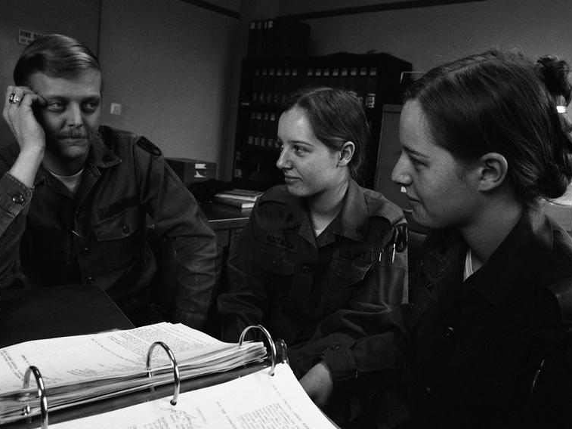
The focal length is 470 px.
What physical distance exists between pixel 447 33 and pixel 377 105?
849 mm

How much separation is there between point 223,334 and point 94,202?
1.82 feet

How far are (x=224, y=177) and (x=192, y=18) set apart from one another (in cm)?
156

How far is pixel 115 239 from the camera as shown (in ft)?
4.64

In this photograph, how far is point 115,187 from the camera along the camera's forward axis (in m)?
1.43

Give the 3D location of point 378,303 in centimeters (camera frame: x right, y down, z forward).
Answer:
(24, 23, 124)

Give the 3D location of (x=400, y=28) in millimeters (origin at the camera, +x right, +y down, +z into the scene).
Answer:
(940, -1528, 3905)

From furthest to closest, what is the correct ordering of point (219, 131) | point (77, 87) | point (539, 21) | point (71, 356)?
point (219, 131) > point (539, 21) > point (77, 87) > point (71, 356)

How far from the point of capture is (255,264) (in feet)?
4.61

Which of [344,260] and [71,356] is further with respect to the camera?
[344,260]

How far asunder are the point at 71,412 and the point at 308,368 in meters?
0.65

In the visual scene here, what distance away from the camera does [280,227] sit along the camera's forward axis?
1406 millimetres

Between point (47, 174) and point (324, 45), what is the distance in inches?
138

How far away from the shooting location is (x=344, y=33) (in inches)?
166

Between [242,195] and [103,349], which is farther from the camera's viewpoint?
[242,195]

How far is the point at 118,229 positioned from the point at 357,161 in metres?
0.77

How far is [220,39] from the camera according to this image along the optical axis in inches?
182

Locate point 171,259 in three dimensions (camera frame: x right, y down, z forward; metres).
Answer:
(-0.36, 0.14, 1.46)

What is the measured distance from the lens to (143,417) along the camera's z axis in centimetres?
47

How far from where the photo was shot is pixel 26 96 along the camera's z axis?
1258 millimetres

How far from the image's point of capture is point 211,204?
265cm

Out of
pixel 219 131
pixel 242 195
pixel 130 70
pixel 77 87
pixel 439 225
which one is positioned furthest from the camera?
pixel 219 131

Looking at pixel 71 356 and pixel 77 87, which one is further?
pixel 77 87
